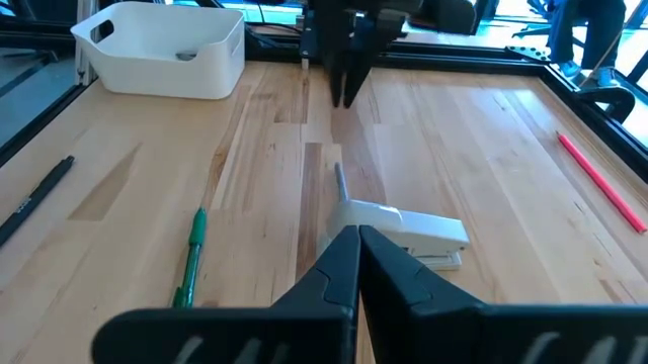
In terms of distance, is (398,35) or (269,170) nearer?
(398,35)

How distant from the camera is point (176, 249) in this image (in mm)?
284

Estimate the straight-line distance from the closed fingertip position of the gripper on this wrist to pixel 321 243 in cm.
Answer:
19.2

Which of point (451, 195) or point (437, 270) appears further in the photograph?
point (451, 195)

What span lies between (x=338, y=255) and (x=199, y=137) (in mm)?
365

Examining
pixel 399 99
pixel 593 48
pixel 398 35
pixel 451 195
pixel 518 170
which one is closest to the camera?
pixel 398 35

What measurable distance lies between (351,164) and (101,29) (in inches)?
16.06

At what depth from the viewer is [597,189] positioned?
37.7cm

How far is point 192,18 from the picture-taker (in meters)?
0.49

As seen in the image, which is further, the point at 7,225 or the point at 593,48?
the point at 593,48

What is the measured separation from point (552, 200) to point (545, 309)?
39.1 cm

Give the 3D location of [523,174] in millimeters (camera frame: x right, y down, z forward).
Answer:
(230, -10, 388)

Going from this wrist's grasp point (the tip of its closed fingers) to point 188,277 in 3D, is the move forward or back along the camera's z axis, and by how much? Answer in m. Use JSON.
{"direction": "forward", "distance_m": 0.151}

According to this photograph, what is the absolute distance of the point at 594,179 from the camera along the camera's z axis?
0.39 metres

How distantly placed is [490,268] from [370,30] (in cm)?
22.9

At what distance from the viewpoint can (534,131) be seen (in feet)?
1.49

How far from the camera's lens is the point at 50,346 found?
0.731 feet

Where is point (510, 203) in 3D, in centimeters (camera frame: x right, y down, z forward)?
(19.4, 2.3, 35.1)

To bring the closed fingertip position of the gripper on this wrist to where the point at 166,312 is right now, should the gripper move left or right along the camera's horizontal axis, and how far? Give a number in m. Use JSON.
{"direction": "left", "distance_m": 0.028}

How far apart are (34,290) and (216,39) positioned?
408 millimetres

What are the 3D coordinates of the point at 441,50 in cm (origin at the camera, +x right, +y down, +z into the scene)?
(20.5, -24.4, 60.0)

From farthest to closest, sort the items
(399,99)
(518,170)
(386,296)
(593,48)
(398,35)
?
(593,48) → (399,99) → (518,170) → (398,35) → (386,296)

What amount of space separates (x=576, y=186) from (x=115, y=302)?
475mm

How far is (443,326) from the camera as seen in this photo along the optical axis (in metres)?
0.04

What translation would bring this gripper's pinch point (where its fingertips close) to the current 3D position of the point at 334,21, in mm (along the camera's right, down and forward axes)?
(-7, -144, 147)

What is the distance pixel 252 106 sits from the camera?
0.46 meters

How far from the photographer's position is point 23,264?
264 millimetres
